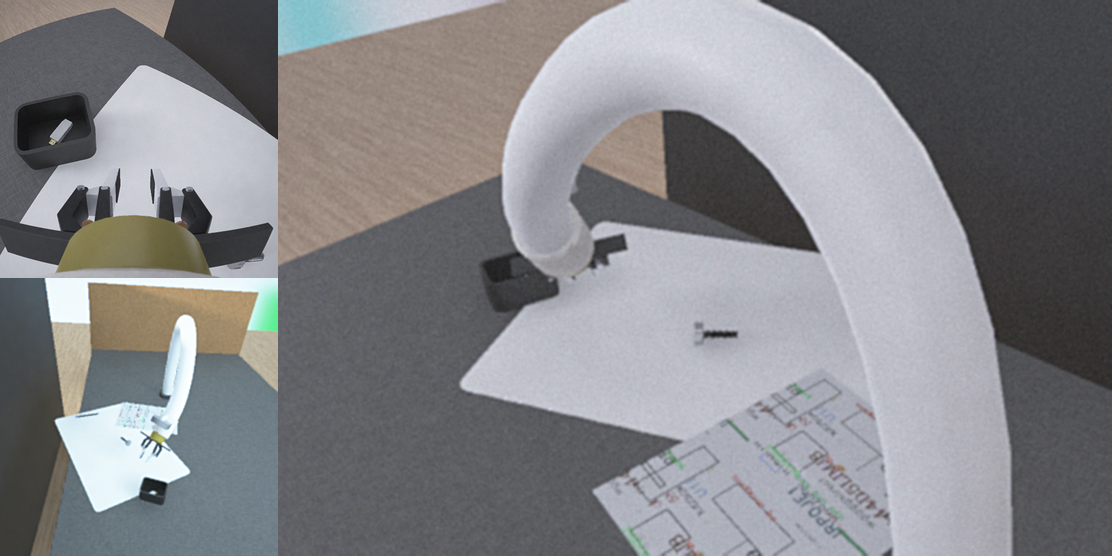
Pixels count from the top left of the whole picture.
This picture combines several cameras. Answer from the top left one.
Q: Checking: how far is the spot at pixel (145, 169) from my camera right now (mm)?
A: Approximately 223 mm.
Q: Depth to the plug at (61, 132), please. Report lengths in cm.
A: It's roughly 21.5 cm from the lens.
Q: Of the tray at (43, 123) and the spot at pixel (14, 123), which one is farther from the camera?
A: the tray at (43, 123)
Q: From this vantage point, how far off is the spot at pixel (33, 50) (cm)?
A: Somewhere near 30.1 cm.
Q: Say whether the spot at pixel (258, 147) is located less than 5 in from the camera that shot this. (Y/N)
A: N.
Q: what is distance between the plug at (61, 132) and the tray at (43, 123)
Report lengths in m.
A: ~0.034 m
